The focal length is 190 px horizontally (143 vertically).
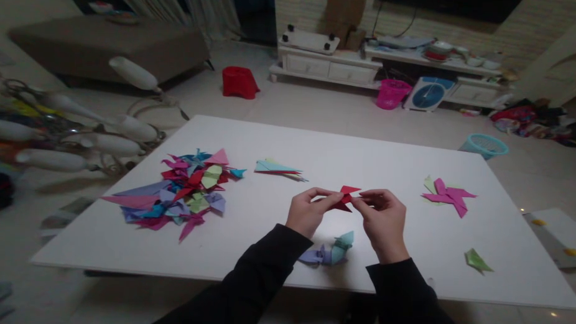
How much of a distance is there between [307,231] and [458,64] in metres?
2.159

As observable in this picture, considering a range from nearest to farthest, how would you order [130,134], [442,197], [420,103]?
[442,197] < [130,134] < [420,103]

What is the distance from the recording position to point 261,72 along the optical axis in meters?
2.098

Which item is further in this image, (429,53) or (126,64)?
(429,53)

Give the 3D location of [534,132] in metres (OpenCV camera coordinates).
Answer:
(2.416, -0.411, 1.546)

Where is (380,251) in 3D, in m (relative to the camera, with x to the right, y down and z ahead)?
(0.132, 0.170, 0.236)

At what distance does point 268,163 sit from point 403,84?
180.8cm

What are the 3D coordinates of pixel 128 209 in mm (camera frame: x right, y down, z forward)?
(-370, 157, 521)

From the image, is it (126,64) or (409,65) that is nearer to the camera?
(126,64)

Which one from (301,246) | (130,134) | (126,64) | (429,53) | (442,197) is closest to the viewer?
(301,246)

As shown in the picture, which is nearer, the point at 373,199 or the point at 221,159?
the point at 373,199

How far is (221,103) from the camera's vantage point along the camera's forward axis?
183.2 centimetres

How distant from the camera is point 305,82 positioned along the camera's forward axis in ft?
6.528

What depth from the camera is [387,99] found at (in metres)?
1.756

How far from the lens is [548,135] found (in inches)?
58.58

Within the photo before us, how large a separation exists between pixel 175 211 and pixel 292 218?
335 mm

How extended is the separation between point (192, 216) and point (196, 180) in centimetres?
12.0

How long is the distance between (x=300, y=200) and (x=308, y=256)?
0.207 m

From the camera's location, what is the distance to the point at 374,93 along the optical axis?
6.403 ft

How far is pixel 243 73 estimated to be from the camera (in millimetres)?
1749

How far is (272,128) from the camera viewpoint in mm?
719

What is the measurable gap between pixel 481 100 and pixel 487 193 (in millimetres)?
1873

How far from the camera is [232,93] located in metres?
1.826
